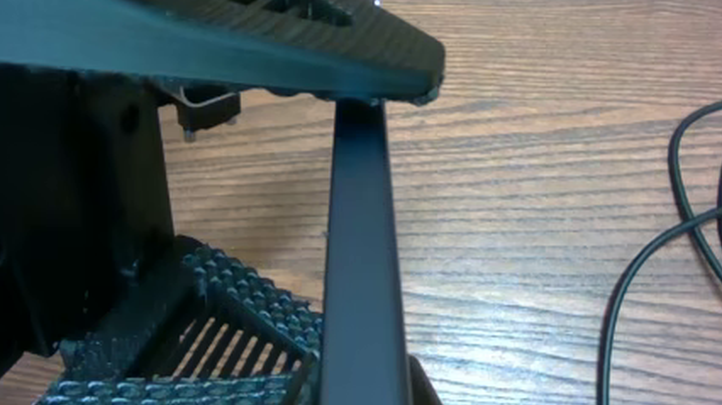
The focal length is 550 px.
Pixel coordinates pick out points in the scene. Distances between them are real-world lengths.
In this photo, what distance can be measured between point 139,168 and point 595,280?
0.236 metres

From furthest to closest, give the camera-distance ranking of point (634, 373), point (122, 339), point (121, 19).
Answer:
point (634, 373)
point (122, 339)
point (121, 19)

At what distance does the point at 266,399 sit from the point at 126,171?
64 millimetres

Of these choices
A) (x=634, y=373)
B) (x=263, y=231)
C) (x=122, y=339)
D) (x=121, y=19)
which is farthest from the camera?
(x=263, y=231)

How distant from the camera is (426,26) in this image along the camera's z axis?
0.376 metres

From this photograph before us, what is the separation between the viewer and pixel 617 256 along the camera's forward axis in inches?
11.43

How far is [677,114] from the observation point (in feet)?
1.067

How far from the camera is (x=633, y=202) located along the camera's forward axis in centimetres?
30.3

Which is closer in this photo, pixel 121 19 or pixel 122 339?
pixel 121 19

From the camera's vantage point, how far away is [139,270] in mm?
152

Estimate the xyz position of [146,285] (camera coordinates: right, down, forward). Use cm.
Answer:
(-5.8, 2.3, 15.2)

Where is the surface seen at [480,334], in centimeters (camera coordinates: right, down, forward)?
(6.1, 6.7, 27.9)

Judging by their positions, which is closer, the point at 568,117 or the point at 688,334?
the point at 688,334

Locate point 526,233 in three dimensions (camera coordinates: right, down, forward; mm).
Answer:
(91, 17, 301)

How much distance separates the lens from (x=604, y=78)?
13.45 inches

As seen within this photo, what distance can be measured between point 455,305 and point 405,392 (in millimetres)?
228

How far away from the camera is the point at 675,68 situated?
34.1 centimetres

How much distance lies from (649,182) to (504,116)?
0.301 ft

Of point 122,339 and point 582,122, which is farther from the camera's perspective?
point 582,122

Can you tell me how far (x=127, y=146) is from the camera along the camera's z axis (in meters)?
0.135

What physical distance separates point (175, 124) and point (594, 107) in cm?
26.5

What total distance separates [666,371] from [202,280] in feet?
0.751

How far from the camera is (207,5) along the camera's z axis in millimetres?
70
